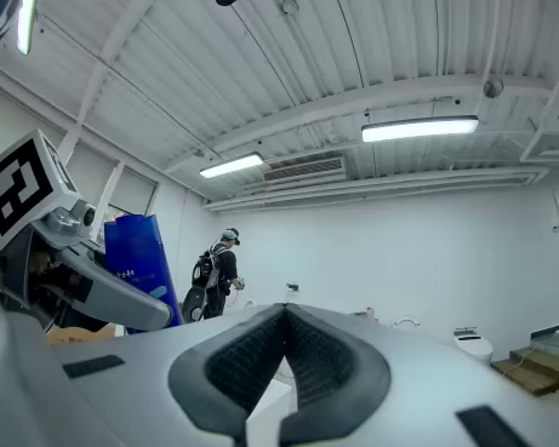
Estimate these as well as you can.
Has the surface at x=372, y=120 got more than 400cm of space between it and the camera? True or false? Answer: false
